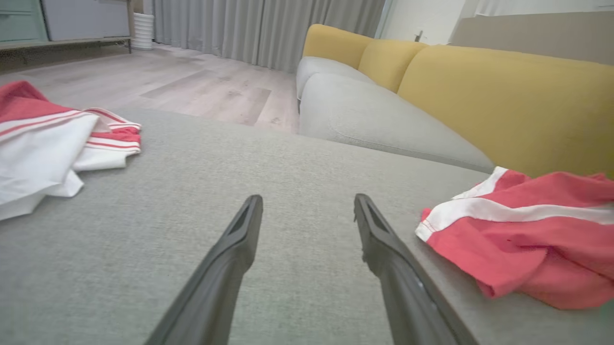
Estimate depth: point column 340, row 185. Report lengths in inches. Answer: 11.2 in
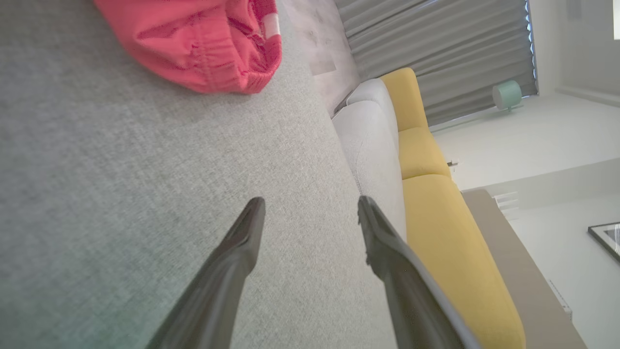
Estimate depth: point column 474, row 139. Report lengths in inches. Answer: 99.1 in
